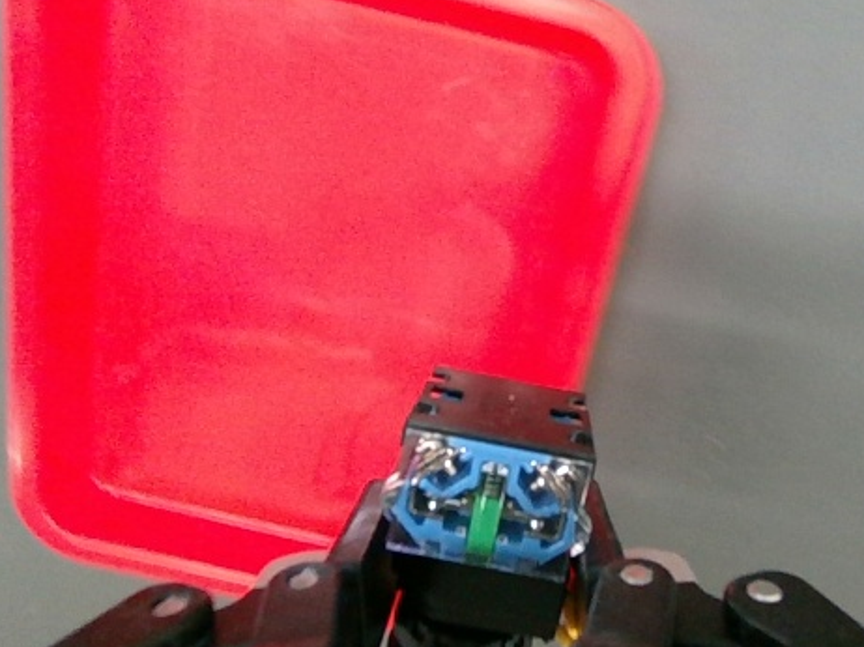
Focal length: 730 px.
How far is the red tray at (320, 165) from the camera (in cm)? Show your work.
Physical span ≈ 27.8 cm
Edge pixels: (9, 197), (594, 341)
Apparent span = √((594 - 9)² + (341 - 197)²) = 602 px
Distance from the camera = focal length × physical span / apparent span = 730 × 27.8 / 602 = 33.7 cm
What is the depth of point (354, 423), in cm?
38.2
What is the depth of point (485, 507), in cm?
12.7
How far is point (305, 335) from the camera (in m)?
0.367
